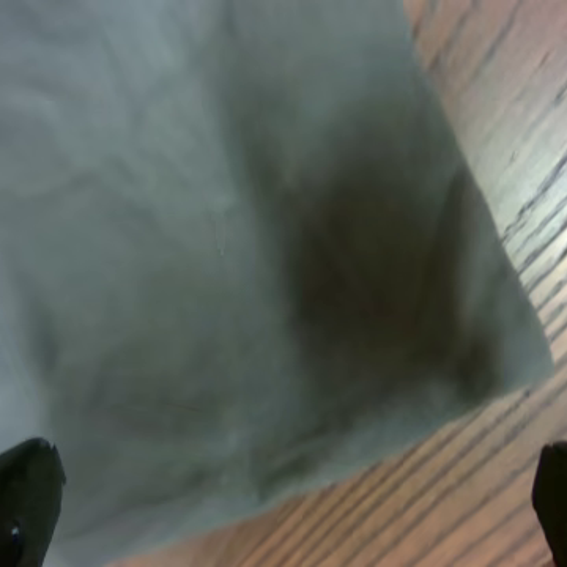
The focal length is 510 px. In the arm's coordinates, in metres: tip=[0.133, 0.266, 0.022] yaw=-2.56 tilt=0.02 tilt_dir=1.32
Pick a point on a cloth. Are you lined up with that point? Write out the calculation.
Cloth: pixel (153, 262)
Spot straight below the gripper: (299, 367)
Error right in the image ≈ -0.033 m
Error up in the image ≈ 0.026 m
Image right, in the arm's axes = (cos(yaw), sin(yaw)) = (cos(-2.56), sin(-2.56)) = (-0.836, -0.549)
Image up, in the arm's axes = (-sin(yaw), cos(yaw)) = (0.549, -0.836)
Move = error right × image right + error up × image up = -0.033 × (-0.836, -0.549) + 0.026 × (0.549, -0.836) = (0.042, -0.004) m
Target = tip + move = (0.133, 0.266) + (0.042, -0.004) = (0.175, 0.262) m
Distance to move = √(0.042² + (-0.004)²) = 0.042 m
Lined up (within 0.02 m)? 0.042 ≥ 0.02, so no
